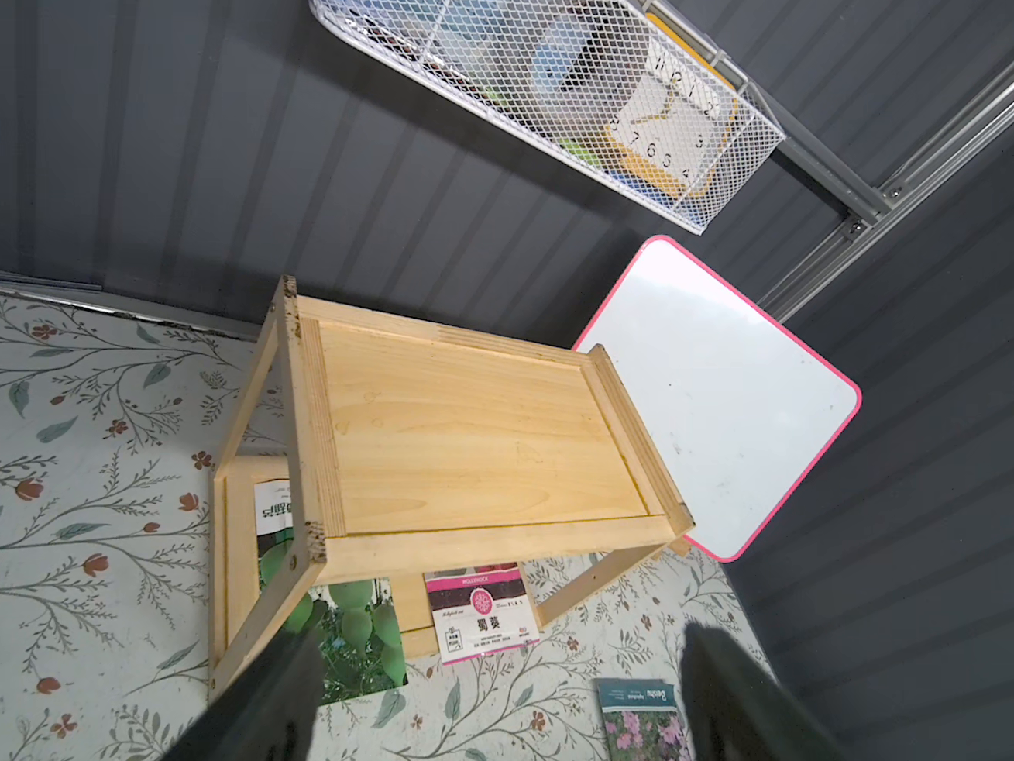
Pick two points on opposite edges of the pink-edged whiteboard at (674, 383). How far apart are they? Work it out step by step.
True size ≈ 34.3 cm
Opposite edges: (593, 318), (798, 483)
Apparent size = √((798 - 593)² + (483 - 318)²) = 263 px
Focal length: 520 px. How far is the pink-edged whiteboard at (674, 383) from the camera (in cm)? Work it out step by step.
Depth = focal length × true size / apparent size = 520 × 34.3 / 263 = 67.8 cm
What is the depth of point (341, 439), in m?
0.305
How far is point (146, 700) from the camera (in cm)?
35.3
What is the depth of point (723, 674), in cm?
8.0
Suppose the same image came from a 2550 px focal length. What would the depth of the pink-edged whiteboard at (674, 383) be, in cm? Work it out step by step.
Depth = focal length × true size / apparent size = 2550 × 34.3 / 263 = 332.6 cm
